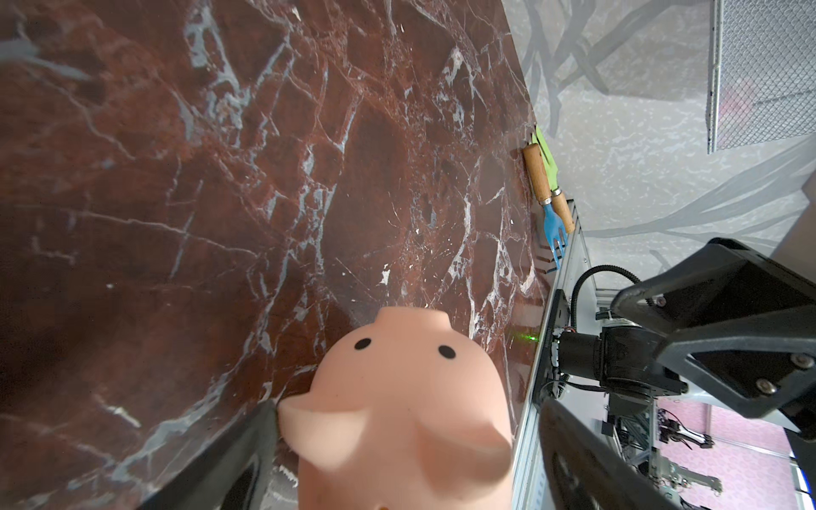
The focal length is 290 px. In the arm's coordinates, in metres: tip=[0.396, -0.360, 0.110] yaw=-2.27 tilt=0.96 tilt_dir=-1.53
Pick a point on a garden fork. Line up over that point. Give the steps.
Garden fork: pixel (546, 201)
Spot straight below the gripper: (284, 365)
Error right in the image ≈ 0.392 m
Error up in the image ≈ 0.168 m
Image right, in the arm's axes = (cos(yaw), sin(yaw)) = (cos(-2.27), sin(-2.27)) = (-0.644, -0.765)
Image up, in the arm's axes = (-sin(yaw), cos(yaw)) = (0.765, -0.644)
Move = error right · image right + error up · image up = 0.392 · (-0.644, -0.765) + 0.168 · (0.765, -0.644) = (-0.124, -0.408) m
New position = tip + move = (0.396, -0.360) + (-0.124, -0.408) = (0.272, -0.768) m
Distance to move = √((-0.124)² + (-0.408)²) = 0.426 m
Lined up before the move (within 0.02 m)? 0.426 ≥ 0.02, so no
